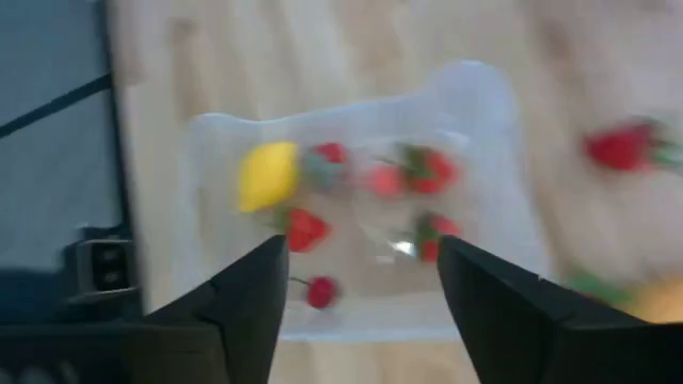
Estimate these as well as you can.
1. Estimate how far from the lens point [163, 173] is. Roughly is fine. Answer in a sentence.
It's roughly 0.33 m from the lens.
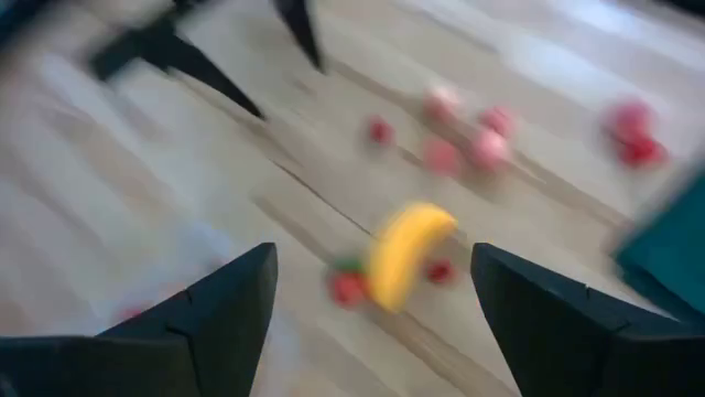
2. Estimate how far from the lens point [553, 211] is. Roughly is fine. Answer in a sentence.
It's roughly 0.31 m from the lens.
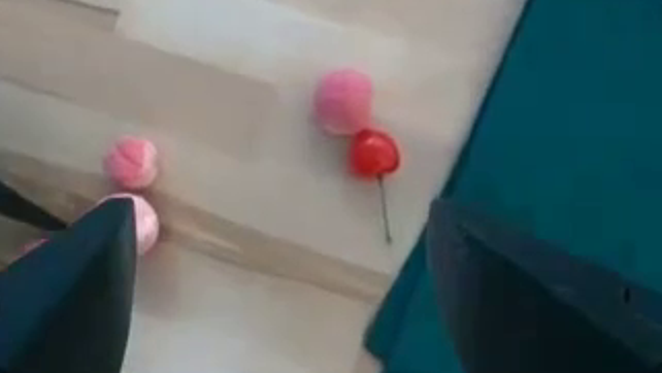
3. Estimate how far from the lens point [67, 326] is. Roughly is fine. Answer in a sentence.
It's roughly 0.07 m from the lens.
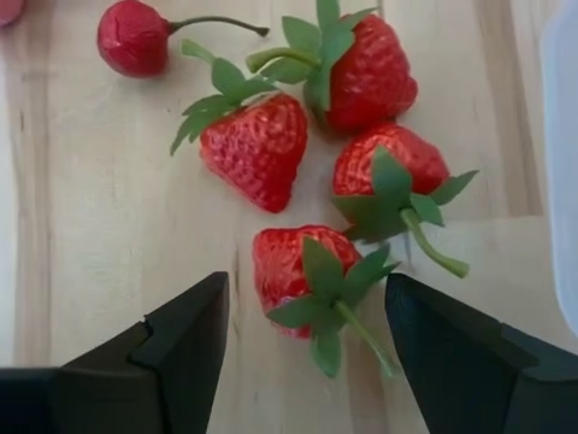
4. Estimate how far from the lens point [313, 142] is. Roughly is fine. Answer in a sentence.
It's roughly 0.13 m from the lens.
